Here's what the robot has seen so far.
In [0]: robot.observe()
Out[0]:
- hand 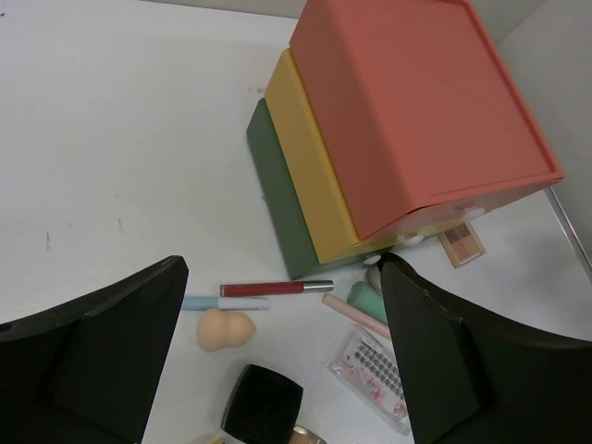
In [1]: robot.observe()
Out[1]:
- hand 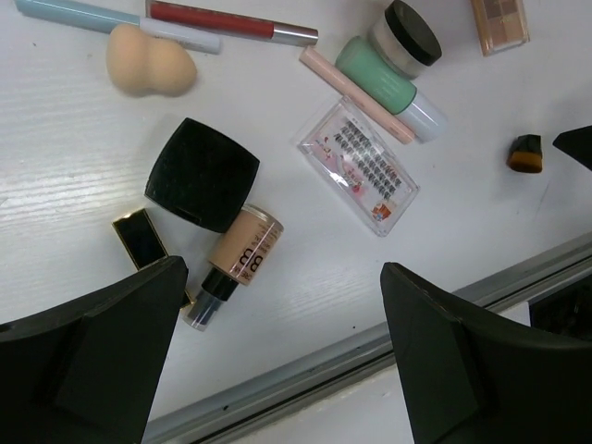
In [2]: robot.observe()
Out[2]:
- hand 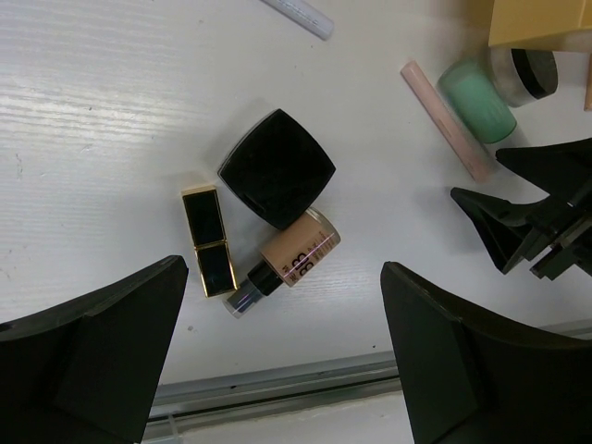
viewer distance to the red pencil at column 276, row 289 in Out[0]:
400 millimeters.
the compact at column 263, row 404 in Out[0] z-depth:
342 millimeters.
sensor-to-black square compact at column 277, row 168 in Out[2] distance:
253 millimeters.
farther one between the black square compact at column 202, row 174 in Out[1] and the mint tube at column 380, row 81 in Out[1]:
The mint tube.
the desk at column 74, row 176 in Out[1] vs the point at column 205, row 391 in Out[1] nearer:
The desk at column 74, row 176 in Out[1].
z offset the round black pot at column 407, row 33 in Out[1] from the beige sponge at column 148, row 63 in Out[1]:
64 millimeters.
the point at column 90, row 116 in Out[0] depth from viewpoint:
398 millimeters.
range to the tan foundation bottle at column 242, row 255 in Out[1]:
255 millimeters.
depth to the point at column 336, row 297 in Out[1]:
327 millimeters.
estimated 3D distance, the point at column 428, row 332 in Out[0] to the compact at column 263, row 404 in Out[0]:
291 millimeters.
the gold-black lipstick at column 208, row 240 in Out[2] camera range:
245 millimeters.
